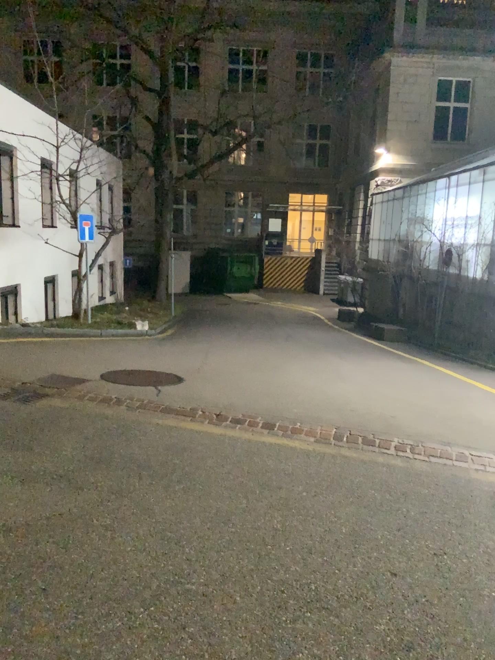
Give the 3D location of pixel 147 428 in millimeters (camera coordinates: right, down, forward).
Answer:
(-862, 912, 4754)

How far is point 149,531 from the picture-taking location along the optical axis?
10.2ft

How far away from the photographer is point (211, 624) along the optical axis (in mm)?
2396

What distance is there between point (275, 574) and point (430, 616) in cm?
75

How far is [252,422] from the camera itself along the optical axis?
4.99 meters

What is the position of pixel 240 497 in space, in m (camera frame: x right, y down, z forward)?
(-0.04, 1.15, 3.61)

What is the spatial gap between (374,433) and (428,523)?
1.50 meters

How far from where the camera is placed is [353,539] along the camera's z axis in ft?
10.4

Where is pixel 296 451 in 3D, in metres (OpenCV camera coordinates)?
(0.41, 1.05, 4.50)

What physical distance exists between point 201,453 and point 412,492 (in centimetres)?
160

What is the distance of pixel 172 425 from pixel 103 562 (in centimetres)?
212

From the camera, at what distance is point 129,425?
4.77 metres

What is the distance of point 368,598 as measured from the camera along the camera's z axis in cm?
265

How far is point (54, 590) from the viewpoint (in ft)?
8.32

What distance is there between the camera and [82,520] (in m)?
3.14

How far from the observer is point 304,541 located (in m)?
3.11
